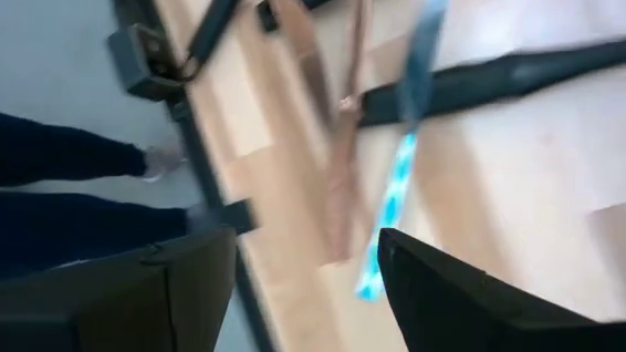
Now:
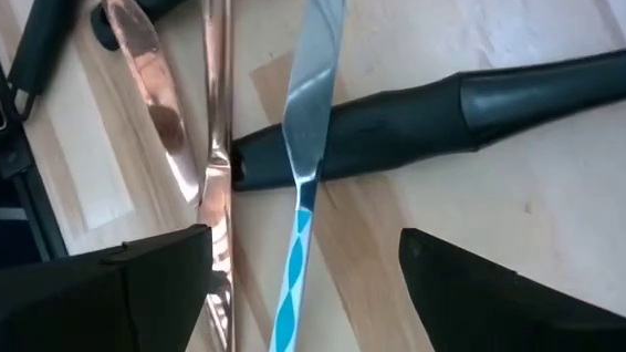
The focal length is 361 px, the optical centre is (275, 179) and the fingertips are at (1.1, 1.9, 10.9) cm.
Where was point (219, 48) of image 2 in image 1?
[357, 33]
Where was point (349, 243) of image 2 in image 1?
[431, 162]
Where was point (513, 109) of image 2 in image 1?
[539, 75]
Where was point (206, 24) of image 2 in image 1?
[350, 16]
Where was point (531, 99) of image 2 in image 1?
[549, 70]
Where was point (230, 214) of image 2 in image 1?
[352, 142]
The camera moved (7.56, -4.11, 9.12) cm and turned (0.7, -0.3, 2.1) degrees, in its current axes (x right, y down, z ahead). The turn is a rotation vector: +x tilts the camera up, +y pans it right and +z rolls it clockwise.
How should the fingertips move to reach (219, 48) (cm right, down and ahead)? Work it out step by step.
Match in image 1: (357, 33)
Lens distortion: small
Corrected for the turn = (357, 33) rotated by (-0.7, 0.3, -2.1) degrees = (353, 35)
Disparity in x = 353 - 219 = 134 px
Pixels from centre = 353 - 275 = 78 px
Depth = (focal length · move right - pixels from centre · move ahead) / disparity = (361 · 7.56 - 78 · 9.12) / 134 = (2729.16 - 711.36) / 134 = 2017.8 / 134 = 15.1 cm
Right of the camera = (x - centre x) · depth / focal length = (219 - 275) · 15.1 / 361 = -2.3 cm
Down from the camera = (y - centre y) · depth / focal length = (48 - 179) · 15.1 / 361 = -5.5 cm
From the fingertips = (right, down, depth) - fingertips = (-2.3, -5.5, 15.1) - (1.1, 1.9, 10.9) = (-3.4, -7.4, 4.2) cm
Between the fingers? no
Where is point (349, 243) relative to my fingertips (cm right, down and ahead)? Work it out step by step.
Match in image 1: (431, 162)
Lens distortion: small
Corrected for the turn = (431, 162) rotated by (-0.7, 0.3, -2.1) degrees = (433, 161)
Disparity in x = 433 - 349 = 84 px
Pixels from centre = 433 - 275 = 158 px
Depth = (focal length · move right - pixels from centre · move ahead) / disparity = (361 · 7.56 - 158 · 9.12) / 84 = (2729.16 - 1440.96) / 84 = 1288.2 / 84 = 15.3 cm
Right of the camera = (x - centre x) · depth / focal length = (349 - 275) · 15.3 / 361 = 3.1 cm
Down from the camera = (y - centre y) · depth / focal length = (243 - 179) · 15.3 / 361 = 2.7 cm
From the fingertips = (right, down, depth) - fingertips = (3.1, 2.7, 15.3) - (1.1, 1.9, 10.9) = (2.0, 0.8, 4.4) cm
Between the fingers? no
